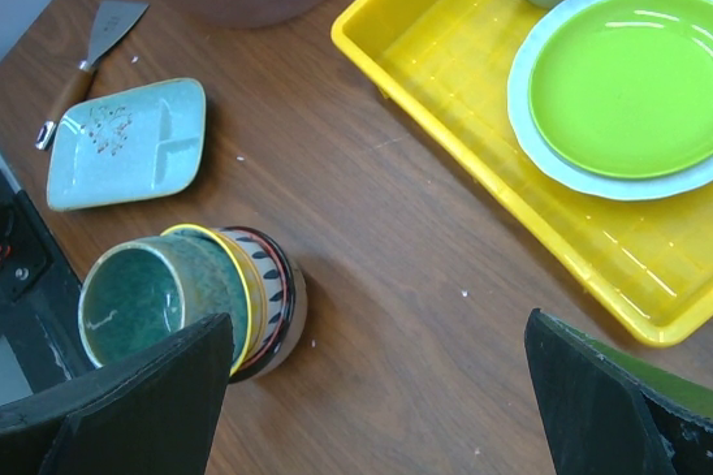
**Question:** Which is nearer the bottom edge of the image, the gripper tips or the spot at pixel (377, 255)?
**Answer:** The gripper tips

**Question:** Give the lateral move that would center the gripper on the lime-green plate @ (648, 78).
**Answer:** Right: 19.7 cm

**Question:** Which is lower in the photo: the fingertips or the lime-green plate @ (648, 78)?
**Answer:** The fingertips

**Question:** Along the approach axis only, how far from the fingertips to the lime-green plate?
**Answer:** Approximately 26.0 cm

